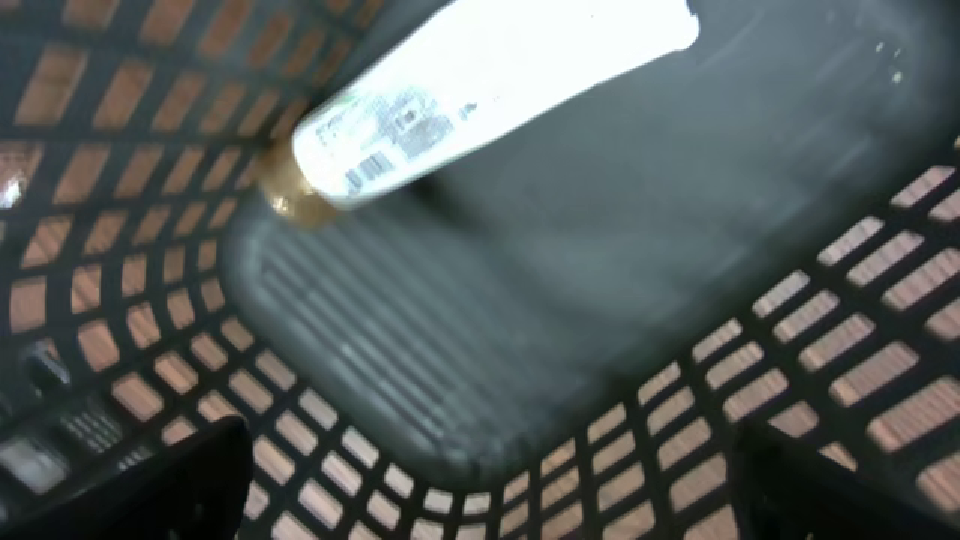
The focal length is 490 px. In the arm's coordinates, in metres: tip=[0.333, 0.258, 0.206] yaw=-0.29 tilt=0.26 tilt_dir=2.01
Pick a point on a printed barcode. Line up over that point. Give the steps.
Printed barcode: pixel (375, 165)
Where the gripper would land: (537, 247)
Error right in the picture: about -0.074 m
Error up in the picture: about 0.046 m
Picture right, in the arm's axes = (cos(yaw), sin(yaw)) = (cos(-0.29), sin(-0.29)) = (0.958, -0.286)
Picture up, in the arm's axes = (-sin(yaw), cos(yaw)) = (0.286, 0.958)
Move = error right * picture right + error up * picture up = -0.074 * (0.958, -0.286) + 0.046 * (0.286, 0.958) = (-0.058, 0.065) m
New position = tip + move = (0.333, 0.258) + (-0.058, 0.065) = (0.275, 0.323) m
Length of the move = sqrt((-0.058)^2 + 0.065^2) = 0.087 m
Lined up already (within 0.02 m)? 0.087 >= 0.02, so no
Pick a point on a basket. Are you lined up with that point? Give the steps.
Basket: pixel (468, 411)
Where the gripper would land: (537, 247)
Error right in the picture: about -0.039 m
Error up in the picture: about -0.108 m
Picture right, in the arm's axes = (cos(yaw), sin(yaw)) = (cos(-0.29), sin(-0.29)) = (0.958, -0.286)
Picture up, in the arm's axes = (-sin(yaw), cos(yaw)) = (0.286, 0.958)
Move = error right * picture right + error up * picture up = -0.039 * (0.958, -0.286) + (-0.108) * (0.286, 0.958) = (-0.068, -0.092) m
New position = tip + move = (0.333, 0.258) + (-0.068, -0.092) = (0.265, 0.166) m
Length of the move = sqrt((-0.068)^2 + (-0.092)^2) = 0.114 m
Lined up (within 0.02 m)? 0.114 >= 0.02, so no
